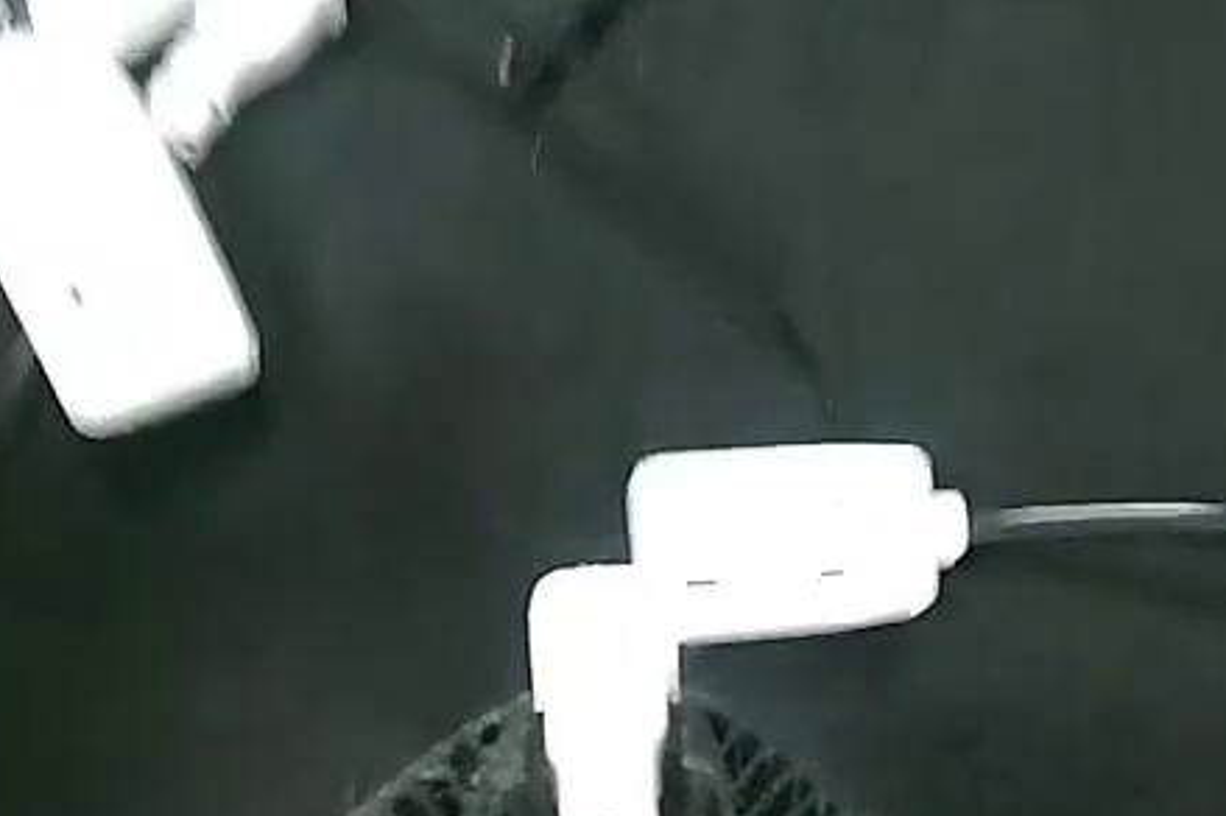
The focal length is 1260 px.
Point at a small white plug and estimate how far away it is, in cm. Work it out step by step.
Location: (596, 618)
Opposite edges: (543, 732), (666, 732)
Apparent span = 666 - 543 = 123 px
Physical span ≈ 1.2 cm
Depth = focal length * physical span / apparent span = 1260 * 1.2 / 123 = 12.3 cm
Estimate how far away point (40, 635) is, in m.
0.213
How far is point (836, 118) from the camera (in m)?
0.232
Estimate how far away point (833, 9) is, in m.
0.232
